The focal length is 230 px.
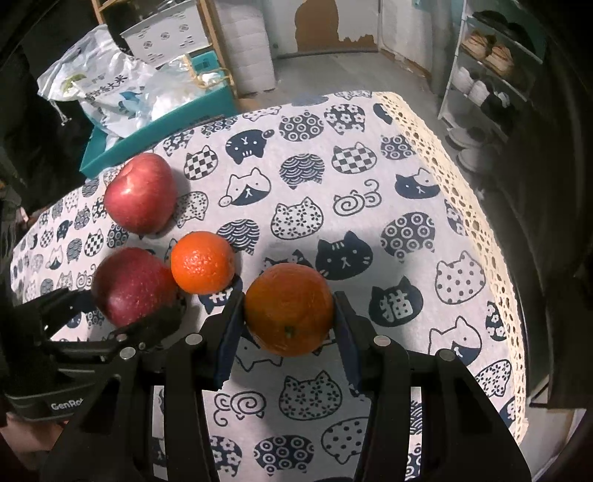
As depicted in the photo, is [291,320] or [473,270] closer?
[291,320]

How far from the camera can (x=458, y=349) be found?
10.7 centimetres

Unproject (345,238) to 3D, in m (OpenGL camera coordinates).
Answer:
(0.044, 0.001, -0.165)

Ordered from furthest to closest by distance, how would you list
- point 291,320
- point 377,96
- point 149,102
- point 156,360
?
point 149,102
point 377,96
point 291,320
point 156,360

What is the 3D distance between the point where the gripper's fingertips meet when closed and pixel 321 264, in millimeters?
46

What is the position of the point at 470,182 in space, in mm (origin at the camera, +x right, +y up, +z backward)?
(618, 192, -570)

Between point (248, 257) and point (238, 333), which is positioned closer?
point (238, 333)

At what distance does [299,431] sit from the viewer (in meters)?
0.11

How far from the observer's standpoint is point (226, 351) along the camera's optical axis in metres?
0.08

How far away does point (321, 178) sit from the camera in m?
0.19

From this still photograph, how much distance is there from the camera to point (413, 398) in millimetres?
102

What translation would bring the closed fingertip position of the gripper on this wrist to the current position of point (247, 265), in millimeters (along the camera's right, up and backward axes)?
(-32, 17, -45)

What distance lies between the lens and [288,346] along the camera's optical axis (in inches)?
3.69

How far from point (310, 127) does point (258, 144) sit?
0.05 meters

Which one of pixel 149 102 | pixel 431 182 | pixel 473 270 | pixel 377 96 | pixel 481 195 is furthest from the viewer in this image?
pixel 481 195

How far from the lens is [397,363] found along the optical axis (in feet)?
0.20

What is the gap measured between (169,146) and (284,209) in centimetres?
15.6

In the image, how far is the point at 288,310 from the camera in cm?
9.2

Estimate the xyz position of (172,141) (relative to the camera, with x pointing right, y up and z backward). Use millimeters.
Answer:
(-129, 112, -219)

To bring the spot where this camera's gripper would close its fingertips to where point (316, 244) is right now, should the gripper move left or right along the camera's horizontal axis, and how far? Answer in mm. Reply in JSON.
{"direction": "right", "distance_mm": 21}

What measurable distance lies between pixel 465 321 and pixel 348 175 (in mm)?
149

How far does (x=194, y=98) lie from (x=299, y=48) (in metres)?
1.21

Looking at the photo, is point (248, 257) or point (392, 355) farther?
point (248, 257)

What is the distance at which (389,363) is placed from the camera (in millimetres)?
62

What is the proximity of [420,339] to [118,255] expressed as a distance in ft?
0.70

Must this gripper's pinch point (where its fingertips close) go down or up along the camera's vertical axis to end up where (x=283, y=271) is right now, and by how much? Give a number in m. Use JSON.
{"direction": "up", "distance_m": 0.022}

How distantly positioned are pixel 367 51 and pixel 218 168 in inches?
63.14
